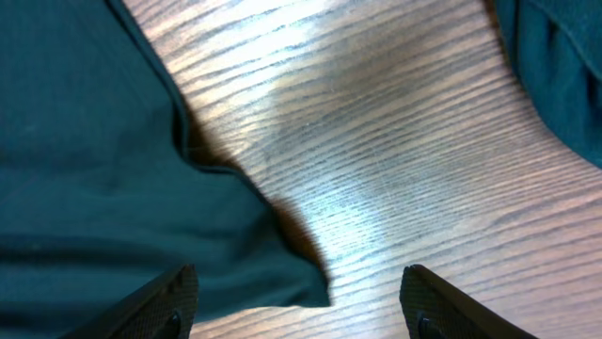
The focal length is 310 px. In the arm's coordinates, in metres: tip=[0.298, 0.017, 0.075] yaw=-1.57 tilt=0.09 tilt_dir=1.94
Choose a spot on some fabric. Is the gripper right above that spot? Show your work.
Fabric: pixel (118, 213)
Where the gripper would land: (311, 164)
Error right in the picture: about -0.123 m
Error up in the picture: about -0.040 m
Picture right, in the arm's axes = (cos(yaw), sin(yaw)) = (cos(-1.57), sin(-1.57)) = (0.001, -1.000)
Picture up, in the arm's axes = (-sin(yaw), cos(yaw)) = (1.000, 0.001)
Move = error right * picture right + error up * picture up = -0.123 * (0.001, -1.000) + (-0.040) * (1.000, 0.001) = (-0.040, 0.123) m
Goal = tip + move = (0.298, 0.017) + (-0.040, 0.123) = (0.258, 0.140) m
Distance to move = sqrt((-0.040)^2 + 0.123^2) = 0.129 m
Lined up (within 0.02 m)? 0.129 >= 0.02, so no
